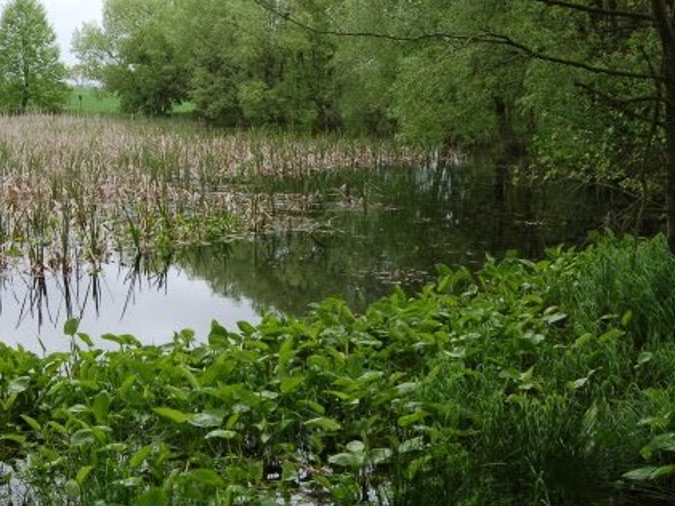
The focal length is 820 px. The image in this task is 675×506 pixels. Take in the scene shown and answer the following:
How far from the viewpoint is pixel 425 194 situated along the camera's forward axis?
18291 millimetres

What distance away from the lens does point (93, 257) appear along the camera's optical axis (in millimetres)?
10296

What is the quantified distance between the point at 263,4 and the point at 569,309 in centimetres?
334

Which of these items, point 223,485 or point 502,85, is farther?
point 502,85

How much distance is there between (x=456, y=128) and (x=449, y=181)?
1.49 metres

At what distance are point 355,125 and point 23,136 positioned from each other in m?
14.1

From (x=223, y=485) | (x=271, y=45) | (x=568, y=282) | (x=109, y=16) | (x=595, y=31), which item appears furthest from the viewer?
(x=109, y=16)

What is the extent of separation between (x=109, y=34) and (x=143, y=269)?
43266mm

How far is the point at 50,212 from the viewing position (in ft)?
39.1

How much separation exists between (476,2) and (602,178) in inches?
227

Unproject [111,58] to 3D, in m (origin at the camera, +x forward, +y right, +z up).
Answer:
(49.44, -13.98, 12.08)

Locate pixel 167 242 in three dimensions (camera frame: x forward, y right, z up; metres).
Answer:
(11.72, -2.48, 0.15)

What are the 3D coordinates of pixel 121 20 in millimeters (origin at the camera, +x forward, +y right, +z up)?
(49598, -13398, 14470)

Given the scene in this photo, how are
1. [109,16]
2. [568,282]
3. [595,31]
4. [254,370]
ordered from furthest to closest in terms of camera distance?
[109,16]
[595,31]
[568,282]
[254,370]

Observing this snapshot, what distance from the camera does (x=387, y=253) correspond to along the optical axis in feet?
38.5

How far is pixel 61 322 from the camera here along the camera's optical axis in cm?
781

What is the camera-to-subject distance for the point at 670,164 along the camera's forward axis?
6.97 metres

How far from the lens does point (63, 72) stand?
47.8m

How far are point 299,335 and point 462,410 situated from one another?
5.48ft

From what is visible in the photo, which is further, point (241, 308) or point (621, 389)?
point (241, 308)

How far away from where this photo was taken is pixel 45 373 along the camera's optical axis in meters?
4.81

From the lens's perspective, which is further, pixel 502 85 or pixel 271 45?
pixel 271 45

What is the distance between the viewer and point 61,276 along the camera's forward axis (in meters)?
9.45
